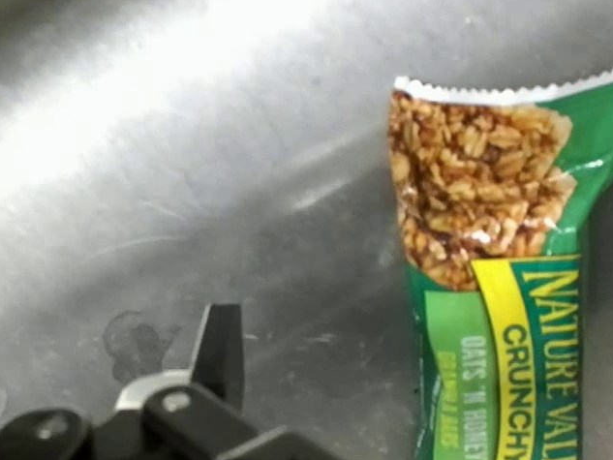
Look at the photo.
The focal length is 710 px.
<question>please estimate depth for the shiny green snack packet seen at <495, 291>
Use millimetres. Use a full sentence.</question>
<answer>From the viewpoint of this photo, the shiny green snack packet seen at <495, 291> is 156 millimeters away.</answer>
<question>please estimate depth for the surface at <97, 170>
Use millimetres. Use a full sentence.</question>
<answer>From the viewpoint of this photo, the surface at <97, 170> is 188 millimeters away.</answer>
<question>please estimate depth for the surface at <599, 319>
Use millimetres. Use a full sentence.</question>
<answer>From the viewpoint of this photo, the surface at <599, 319> is 179 millimeters away.</answer>
<question>please estimate depth for the surface at <155, 366>
Use millimetres. Use a full sentence.</question>
<answer>From the viewpoint of this photo, the surface at <155, 366> is 203 millimeters away.</answer>
